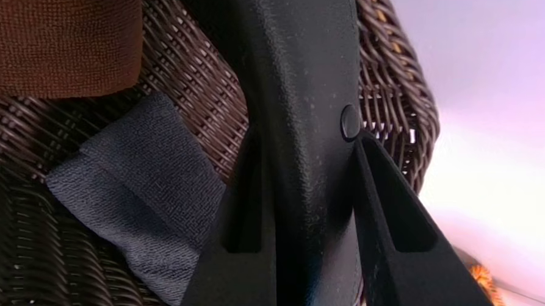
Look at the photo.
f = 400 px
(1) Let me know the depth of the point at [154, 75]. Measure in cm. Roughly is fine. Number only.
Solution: 21
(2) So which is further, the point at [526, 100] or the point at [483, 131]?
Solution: point at [483, 131]
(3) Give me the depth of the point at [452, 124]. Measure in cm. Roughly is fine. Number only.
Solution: 24
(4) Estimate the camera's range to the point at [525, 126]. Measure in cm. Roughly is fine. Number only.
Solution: 21
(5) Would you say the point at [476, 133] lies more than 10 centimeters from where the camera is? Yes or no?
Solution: yes
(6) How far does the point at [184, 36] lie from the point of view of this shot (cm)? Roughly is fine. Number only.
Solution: 22
